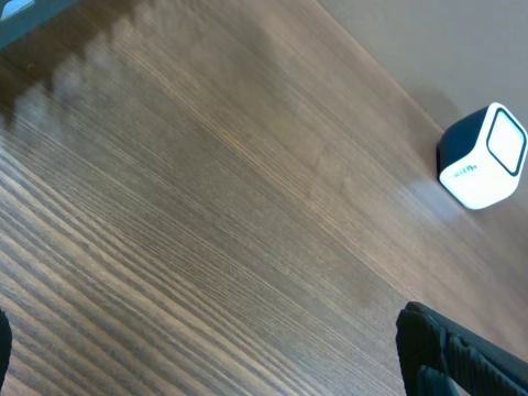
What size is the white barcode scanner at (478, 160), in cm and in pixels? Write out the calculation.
True size ≈ 13.7 cm
Edge pixels: (440, 180), (527, 136)
Size in pixels = √((527 - 440)² + (180 - 136)²) = 97 px
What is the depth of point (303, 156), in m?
0.34
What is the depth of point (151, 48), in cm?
29.3
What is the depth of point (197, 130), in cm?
28.1
